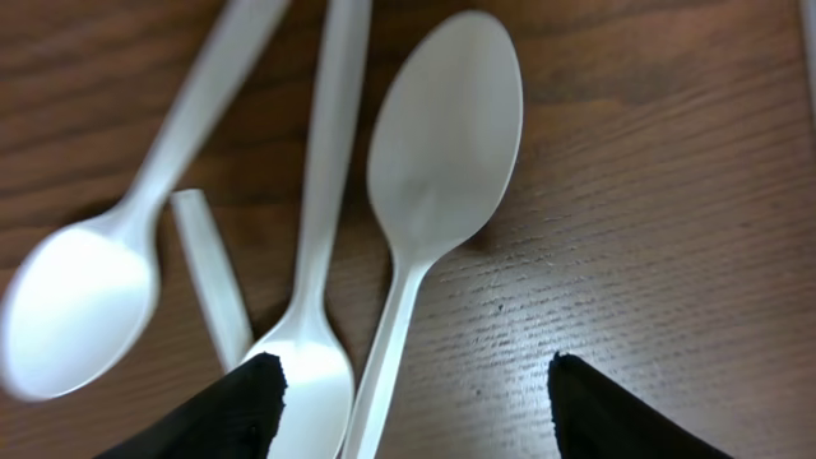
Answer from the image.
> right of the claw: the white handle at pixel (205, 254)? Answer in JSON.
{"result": false}
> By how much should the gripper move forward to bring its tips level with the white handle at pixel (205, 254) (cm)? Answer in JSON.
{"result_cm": 4.1}
